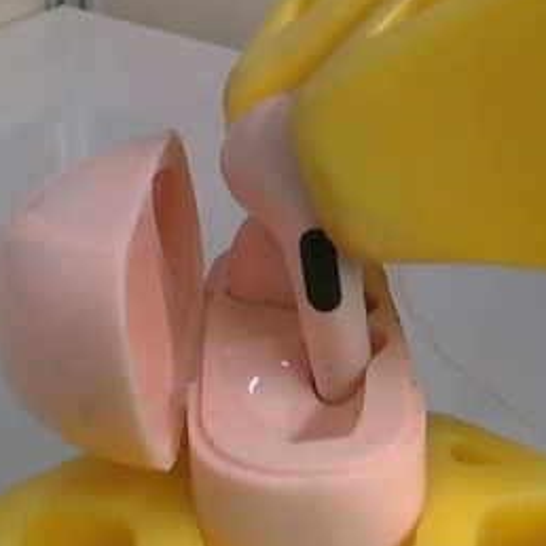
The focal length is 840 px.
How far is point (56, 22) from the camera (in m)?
0.72
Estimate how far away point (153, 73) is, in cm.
63.8
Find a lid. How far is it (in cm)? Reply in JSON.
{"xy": [94, 282], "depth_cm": 6.4}
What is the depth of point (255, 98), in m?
0.08
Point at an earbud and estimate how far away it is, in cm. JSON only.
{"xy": [259, 161], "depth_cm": 7.4}
